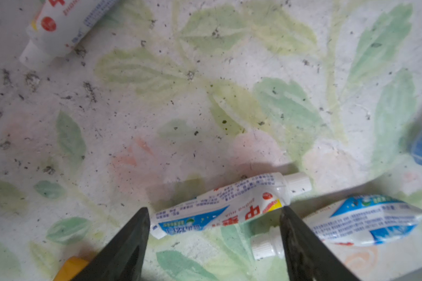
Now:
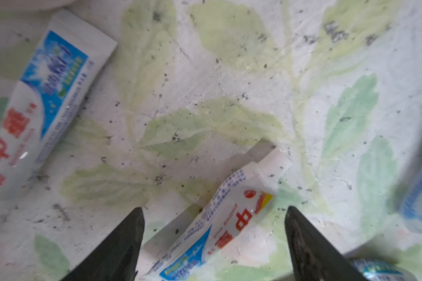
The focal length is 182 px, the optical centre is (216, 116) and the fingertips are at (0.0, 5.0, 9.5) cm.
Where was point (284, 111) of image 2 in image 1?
[321, 26]
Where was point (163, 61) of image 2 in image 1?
out of view
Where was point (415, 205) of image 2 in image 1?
out of view
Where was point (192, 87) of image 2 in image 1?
out of view
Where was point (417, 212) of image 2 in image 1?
out of view
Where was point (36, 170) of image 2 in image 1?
[81, 33]
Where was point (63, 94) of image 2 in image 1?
out of view
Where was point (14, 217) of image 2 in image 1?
[43, 89]
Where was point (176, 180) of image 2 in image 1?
[207, 78]
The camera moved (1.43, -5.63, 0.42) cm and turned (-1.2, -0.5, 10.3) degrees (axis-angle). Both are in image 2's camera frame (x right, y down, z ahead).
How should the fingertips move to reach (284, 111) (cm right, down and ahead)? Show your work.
Match in image 1: (321, 26)
Lens distortion: small
With the camera's turn undone = (321, 26) rotated by (1.2, 0.5, -10.3) degrees = (306, 3)
Shift in y = 3 − 111 = -108 px
Pixels from centre = 3 − 116 = -113 px
Depth = (focal length × move down − pixels from centre × move ahead) ÷ shift = (182 × (-5.63) − (-113) × 0.42) ÷ (-108) = (-1024.66 − (-47.46)) ÷ (-108) = -977.2 ÷ (-108) = 9.0 cm
Right of the camera = (x − centre x) × depth ÷ focal length = (284 − 216) × 9.0 ÷ 182 = 3.4 cm
Down from the camera = (y − centre y) × depth ÷ focal length = (111 − 116) × 9.0 ÷ 182 = -0.2 cm
Offset = (right, down, depth) − fingertips = (3.4, -0.2, 9.0) − (0.0, 5.0, 9.5) = (3.4, -5.2, -0.5) cm
Is that point where the fingertips would close? no
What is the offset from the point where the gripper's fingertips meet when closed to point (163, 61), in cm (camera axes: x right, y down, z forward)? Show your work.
Match in image 1: out of view, so can't triangulate
Estimated depth ≈ 9.0 cm
Right of the camera ≈ -2.6 cm
Down from the camera ≈ -2.5 cm
Offset = (right, down, depth) − fingertips = (-2.6, -2.5, 9.0) − (0.0, 5.0, 9.5) = (-2.6, -7.5, -0.5) cm
Is that point where the fingertips would close? no
